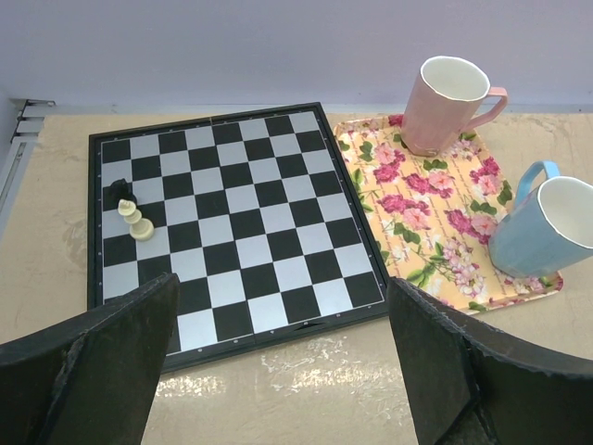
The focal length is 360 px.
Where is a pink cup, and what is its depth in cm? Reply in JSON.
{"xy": [446, 102], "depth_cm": 41.2}
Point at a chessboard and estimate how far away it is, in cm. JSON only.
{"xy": [233, 213], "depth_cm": 42.6}
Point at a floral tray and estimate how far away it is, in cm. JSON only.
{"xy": [416, 203], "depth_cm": 47.1}
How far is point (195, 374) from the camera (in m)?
0.359
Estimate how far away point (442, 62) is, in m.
0.444
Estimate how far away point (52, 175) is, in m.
0.458
